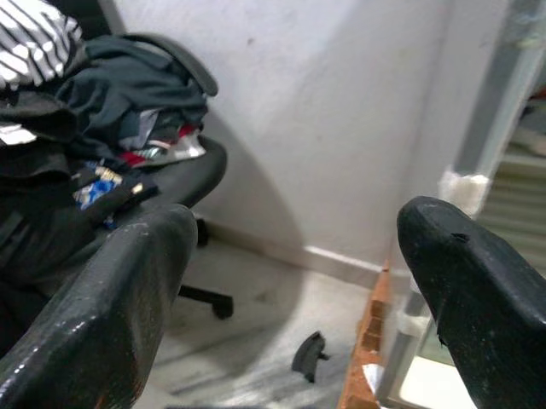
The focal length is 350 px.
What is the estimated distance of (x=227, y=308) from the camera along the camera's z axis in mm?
947

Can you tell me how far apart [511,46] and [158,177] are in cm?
59.0

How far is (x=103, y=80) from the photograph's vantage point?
25.42 inches

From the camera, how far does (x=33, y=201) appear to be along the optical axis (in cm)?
52.1

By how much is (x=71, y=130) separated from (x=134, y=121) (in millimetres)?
114

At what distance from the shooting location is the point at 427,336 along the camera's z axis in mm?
577

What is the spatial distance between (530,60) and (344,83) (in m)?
0.538

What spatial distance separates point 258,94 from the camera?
2.808 ft

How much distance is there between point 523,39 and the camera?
23.9 cm

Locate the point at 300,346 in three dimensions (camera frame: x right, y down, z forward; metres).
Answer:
(0.072, 0.370, 0.899)

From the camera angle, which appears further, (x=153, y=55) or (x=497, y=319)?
(x=153, y=55)

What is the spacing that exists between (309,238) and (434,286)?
956mm

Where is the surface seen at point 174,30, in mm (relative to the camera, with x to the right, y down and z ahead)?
(-243, -429, 852)

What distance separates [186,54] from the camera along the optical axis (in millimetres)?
781

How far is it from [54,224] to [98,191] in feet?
0.273

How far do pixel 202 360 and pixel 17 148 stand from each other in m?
0.641

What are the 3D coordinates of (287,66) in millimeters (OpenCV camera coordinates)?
(34, -313, 789)

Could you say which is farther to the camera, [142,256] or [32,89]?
[32,89]

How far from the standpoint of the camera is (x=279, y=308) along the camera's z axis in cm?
98.7

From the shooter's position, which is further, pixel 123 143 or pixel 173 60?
pixel 173 60

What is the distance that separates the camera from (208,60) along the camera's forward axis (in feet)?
2.820

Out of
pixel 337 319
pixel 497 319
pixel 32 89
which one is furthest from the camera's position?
pixel 337 319

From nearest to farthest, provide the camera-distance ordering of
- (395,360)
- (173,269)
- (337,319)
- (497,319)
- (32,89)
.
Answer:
(497,319), (173,269), (395,360), (32,89), (337,319)
